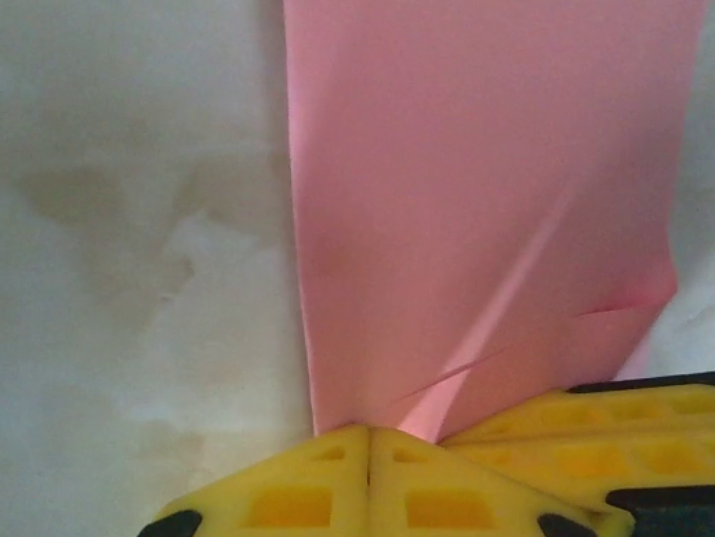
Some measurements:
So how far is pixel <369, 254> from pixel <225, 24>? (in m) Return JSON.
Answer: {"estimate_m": 0.038}
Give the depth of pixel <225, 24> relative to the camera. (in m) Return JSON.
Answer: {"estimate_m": 0.063}
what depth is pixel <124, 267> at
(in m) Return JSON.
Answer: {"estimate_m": 0.065}
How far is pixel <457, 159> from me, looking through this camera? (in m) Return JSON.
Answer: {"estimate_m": 0.087}
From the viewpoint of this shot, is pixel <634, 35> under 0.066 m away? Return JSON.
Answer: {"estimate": false}
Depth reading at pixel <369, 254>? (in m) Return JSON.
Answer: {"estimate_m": 0.083}
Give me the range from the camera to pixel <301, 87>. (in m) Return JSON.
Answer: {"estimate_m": 0.070}
